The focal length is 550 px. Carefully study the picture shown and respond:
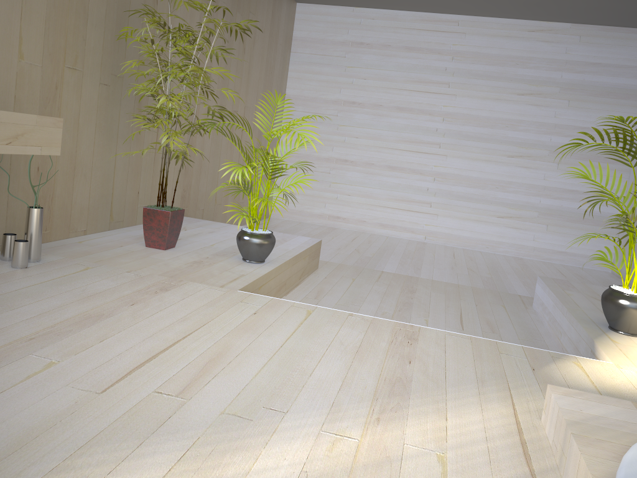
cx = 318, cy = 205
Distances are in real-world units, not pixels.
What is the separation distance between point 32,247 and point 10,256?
113 mm

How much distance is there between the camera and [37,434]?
1.36 meters

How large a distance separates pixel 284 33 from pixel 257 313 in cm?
553

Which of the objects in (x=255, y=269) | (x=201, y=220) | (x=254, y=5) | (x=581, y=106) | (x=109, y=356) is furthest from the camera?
(x=581, y=106)

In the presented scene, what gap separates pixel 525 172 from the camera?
7134 mm

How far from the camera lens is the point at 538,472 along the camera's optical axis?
1.50 m

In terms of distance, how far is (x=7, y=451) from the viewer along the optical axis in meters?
1.28

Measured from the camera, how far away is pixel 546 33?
6962 millimetres

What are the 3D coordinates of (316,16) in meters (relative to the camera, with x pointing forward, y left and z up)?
(7.59, 0.02, 2.61)

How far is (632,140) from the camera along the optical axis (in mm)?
2981

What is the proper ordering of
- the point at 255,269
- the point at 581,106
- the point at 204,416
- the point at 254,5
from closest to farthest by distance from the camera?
the point at 204,416
the point at 255,269
the point at 254,5
the point at 581,106

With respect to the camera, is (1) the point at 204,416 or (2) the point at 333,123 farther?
(2) the point at 333,123

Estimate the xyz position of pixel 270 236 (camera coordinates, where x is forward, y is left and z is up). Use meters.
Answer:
(3.57, 0.31, -0.20)

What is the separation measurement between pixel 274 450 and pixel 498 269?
510 centimetres

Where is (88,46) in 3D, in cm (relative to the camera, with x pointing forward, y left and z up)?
(351, 147, 102)

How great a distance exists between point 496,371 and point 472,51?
578cm

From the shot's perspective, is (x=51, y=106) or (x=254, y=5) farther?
(x=254, y=5)

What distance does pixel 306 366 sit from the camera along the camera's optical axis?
2.01m

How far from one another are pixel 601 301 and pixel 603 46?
488 cm

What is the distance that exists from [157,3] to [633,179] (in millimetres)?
5767

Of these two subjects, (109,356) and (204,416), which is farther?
(109,356)

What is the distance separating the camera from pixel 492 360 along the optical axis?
2333mm

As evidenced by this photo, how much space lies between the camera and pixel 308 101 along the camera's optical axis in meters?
7.70
